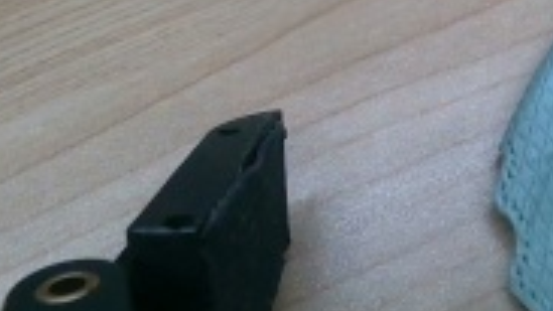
please estimate depth for pixel [155, 43]
a. 13 cm
b. 26 cm
=> a
How far does pixel [478, 67] lie from the point of view of this shot?
a. 18 cm
b. 12 cm
=> b
Camera-to-pixel [164, 200] range?
a. 8 cm
b. 12 cm
=> a
Hey, which is nearer the camera, pixel [113, 40] or pixel [279, 234]?
a. pixel [279, 234]
b. pixel [113, 40]
=> a
How far is it from pixel [279, 234] over to pixel [312, 267]? A rough figure will do.
=> 1 cm
How far from pixel [155, 43] is pixel [164, 200]?
a. 7 cm
b. 4 cm
=> a
Depth reading at pixel [312, 267]?
a. 5 cm
b. 11 cm
c. 7 cm
=> b
